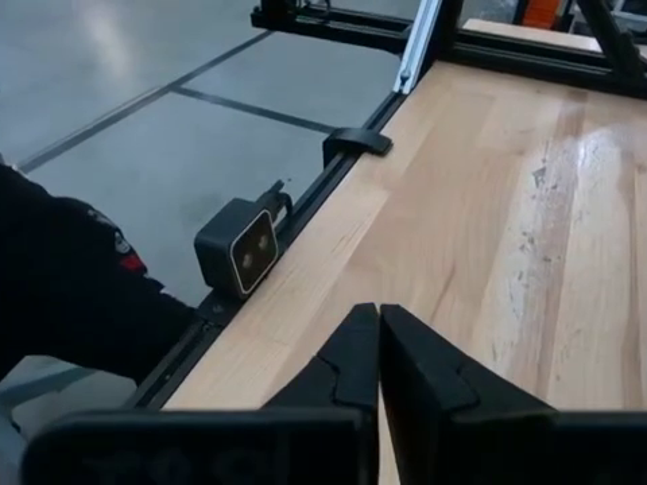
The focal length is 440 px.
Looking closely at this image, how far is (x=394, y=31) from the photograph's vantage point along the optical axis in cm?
57.8

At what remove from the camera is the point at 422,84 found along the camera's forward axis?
0.51 metres

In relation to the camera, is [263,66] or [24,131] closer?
[24,131]

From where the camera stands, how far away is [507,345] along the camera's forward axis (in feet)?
0.84

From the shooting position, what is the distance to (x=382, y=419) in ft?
0.74

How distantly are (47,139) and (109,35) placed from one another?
4.428 feet

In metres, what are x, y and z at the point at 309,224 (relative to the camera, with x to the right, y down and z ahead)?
(-0.011, -0.014, 0.336)

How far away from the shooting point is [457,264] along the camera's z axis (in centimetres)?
30.5

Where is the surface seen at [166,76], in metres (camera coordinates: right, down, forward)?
(-0.927, -0.984, 2.568)

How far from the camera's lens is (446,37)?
1.749ft

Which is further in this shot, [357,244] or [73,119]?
[73,119]

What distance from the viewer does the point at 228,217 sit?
26.2 cm

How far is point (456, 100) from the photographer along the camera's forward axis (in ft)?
1.58

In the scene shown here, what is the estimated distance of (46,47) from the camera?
113.74 inches

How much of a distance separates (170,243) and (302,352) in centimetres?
142.2

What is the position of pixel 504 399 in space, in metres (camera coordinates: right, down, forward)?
(0.025, 0.022, 0.059)

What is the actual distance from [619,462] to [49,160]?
92.27 inches

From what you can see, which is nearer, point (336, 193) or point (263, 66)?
point (336, 193)

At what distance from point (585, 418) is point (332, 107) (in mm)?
2340

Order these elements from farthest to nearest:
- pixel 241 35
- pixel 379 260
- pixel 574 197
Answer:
pixel 241 35
pixel 574 197
pixel 379 260

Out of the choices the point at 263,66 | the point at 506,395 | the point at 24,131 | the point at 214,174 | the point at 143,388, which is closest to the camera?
the point at 506,395

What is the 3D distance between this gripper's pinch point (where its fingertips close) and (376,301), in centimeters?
17.7

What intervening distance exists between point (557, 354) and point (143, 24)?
3672mm

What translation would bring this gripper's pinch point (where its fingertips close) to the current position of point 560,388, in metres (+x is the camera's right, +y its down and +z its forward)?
(0.120, 0.063, 0.129)

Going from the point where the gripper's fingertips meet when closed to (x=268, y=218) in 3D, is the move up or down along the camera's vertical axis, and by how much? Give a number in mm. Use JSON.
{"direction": "up", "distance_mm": 34}

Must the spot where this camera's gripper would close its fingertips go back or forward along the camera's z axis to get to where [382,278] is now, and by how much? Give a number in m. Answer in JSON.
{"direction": "forward", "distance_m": 0.187}

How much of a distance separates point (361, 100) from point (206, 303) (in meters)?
2.19
